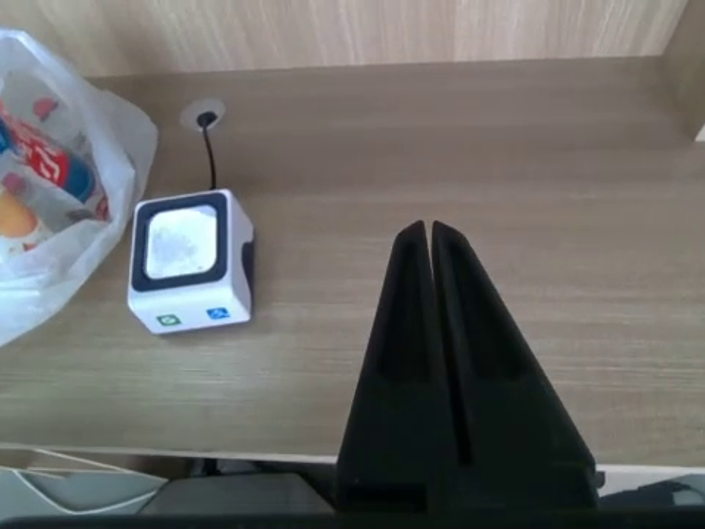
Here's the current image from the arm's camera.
Which lies at a shorter distance from the camera: the point at (500, 24) or the point at (547, 278)?
=> point at (547, 278)
need distance the point at (9, 219) to the point at (226, 194)
(Unit: cm)
=> 18.8
Distance of the point at (360, 203) from the lens in cm?
=> 50.8
How far into the scene is the point at (682, 178), counting from the camera in cm?
=> 47.9
How far away does the point at (226, 194) sit from the point where this was shot in cm?
=> 45.3
At what distance from the camera does the point at (269, 219) appear in cm?
=> 51.1
What's the camera's distance to the point at (9, 219) in cm?
=> 44.1
